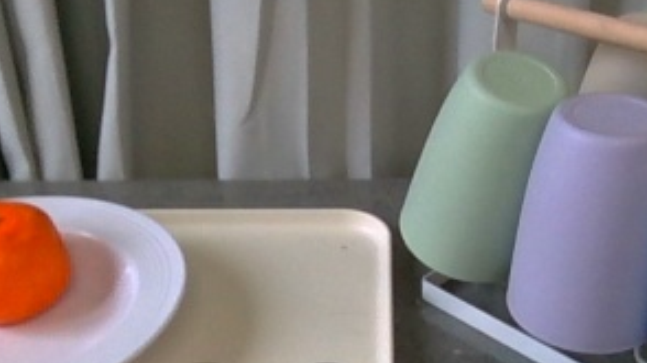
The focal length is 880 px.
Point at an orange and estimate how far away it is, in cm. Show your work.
Pixel: (3, 254)
Edge pixels: (3, 201), (3, 324)
Span in the image = 324 - 201 = 123 px
True span ≈ 7.3 cm
Distance from the camera = focal length * true span / span in the image = 880 * 7.3 / 123 = 52.2 cm
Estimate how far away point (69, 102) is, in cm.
66.7
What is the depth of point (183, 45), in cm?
64.7
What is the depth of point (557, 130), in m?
0.381
